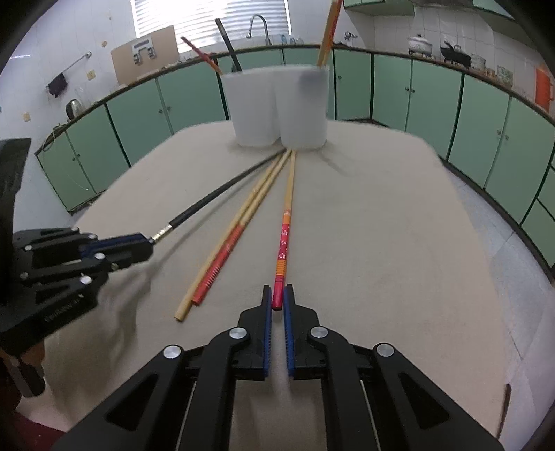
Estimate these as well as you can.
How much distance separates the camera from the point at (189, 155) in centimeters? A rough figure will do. 34 centimeters.
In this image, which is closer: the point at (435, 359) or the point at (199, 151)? The point at (435, 359).
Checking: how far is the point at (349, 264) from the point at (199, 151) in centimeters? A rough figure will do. 32 centimeters.
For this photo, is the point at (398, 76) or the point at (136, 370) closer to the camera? The point at (136, 370).
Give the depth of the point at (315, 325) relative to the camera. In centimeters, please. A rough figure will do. 9 centimeters.
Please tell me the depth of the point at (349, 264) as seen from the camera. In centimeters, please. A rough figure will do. 15 centimeters.
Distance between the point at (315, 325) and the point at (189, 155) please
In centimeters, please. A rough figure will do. 35 centimeters.
